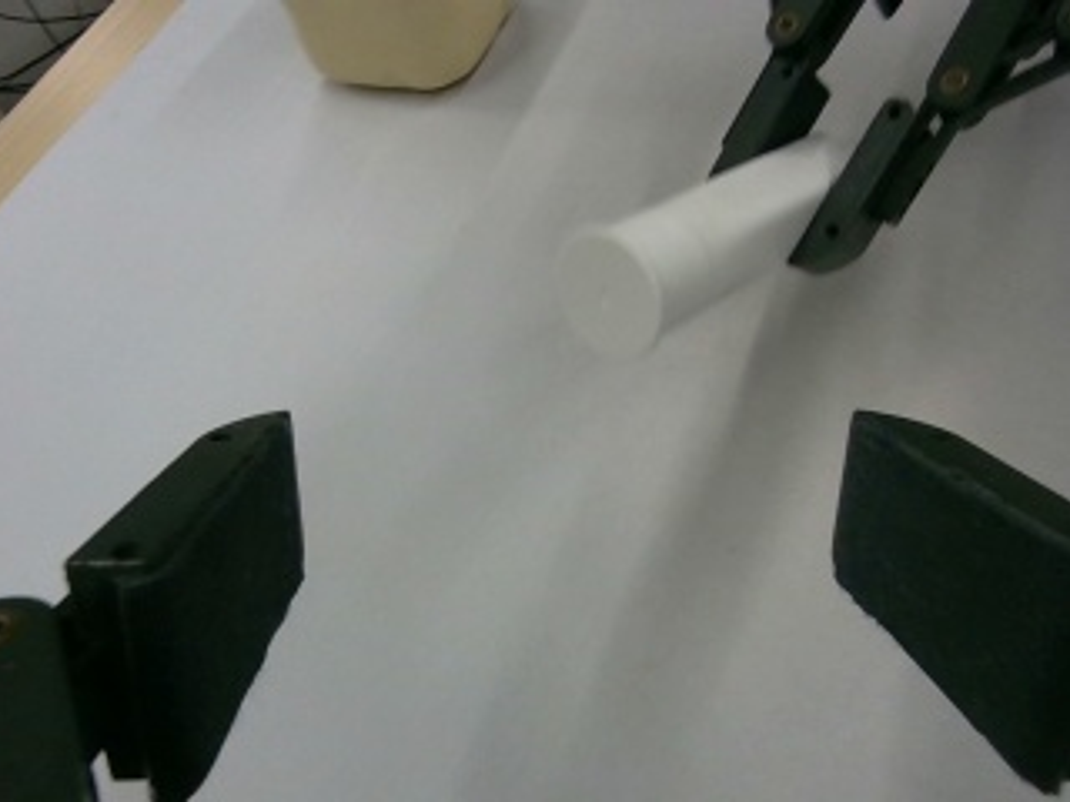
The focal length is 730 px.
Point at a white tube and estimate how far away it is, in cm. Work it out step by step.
Pixel: (653, 265)
Endpoints: (685, 192), (728, 290)
Size in the image = √((728 - 685)² + (290 - 192)²) = 107 px
True size ≈ 2.4 cm
Depth = focal length × true size / size in the image = 730 × 2.4 / 107 = 16.4 cm
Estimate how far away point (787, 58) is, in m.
0.183
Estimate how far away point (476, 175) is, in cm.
28.7
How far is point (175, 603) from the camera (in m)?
0.066
